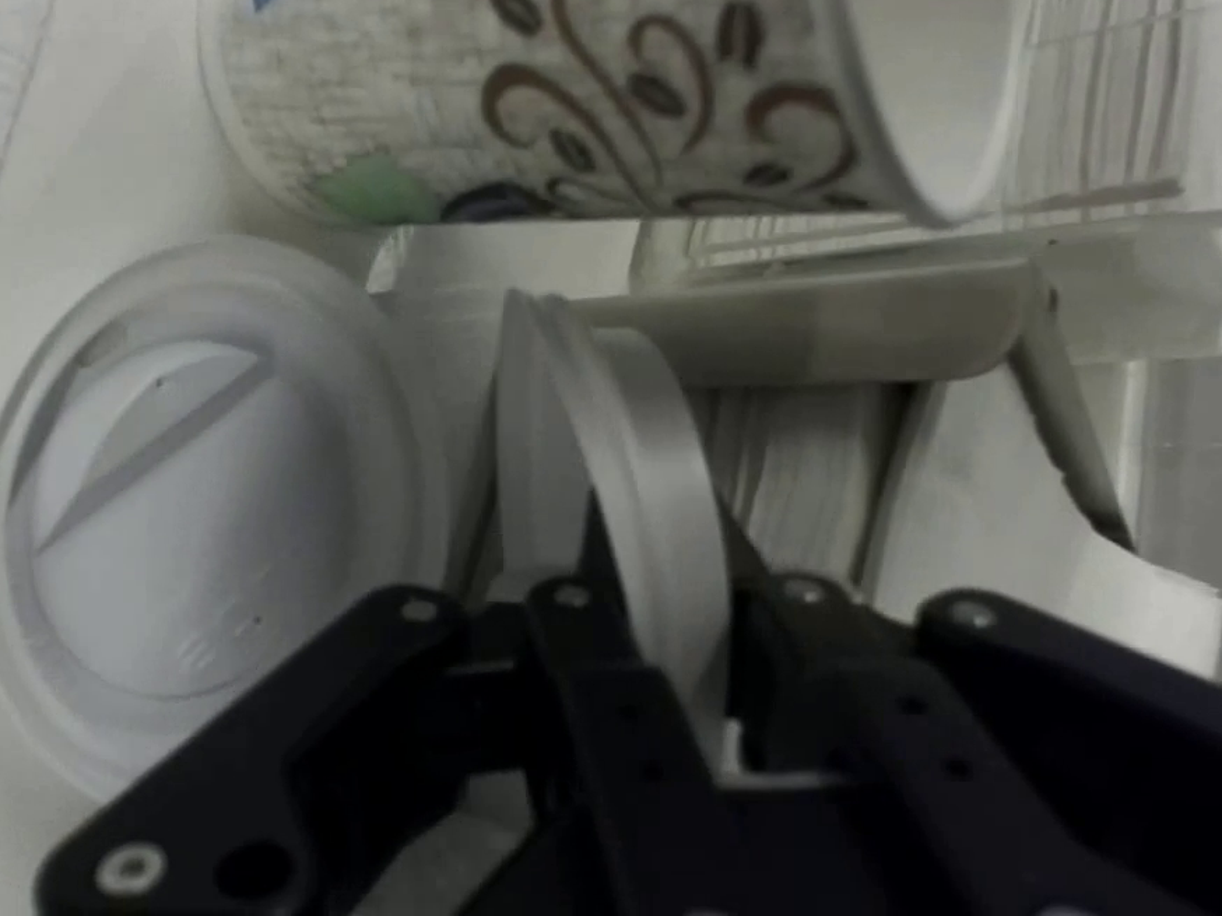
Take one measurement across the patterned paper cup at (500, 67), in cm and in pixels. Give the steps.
Real size ≈ 12.6 cm
Endpoints: (203, 67), (1019, 67)
Size in pixels = 1019 - 203 = 816 px
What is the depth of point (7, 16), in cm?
14.6
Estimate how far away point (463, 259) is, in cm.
22.3
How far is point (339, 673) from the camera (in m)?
0.11
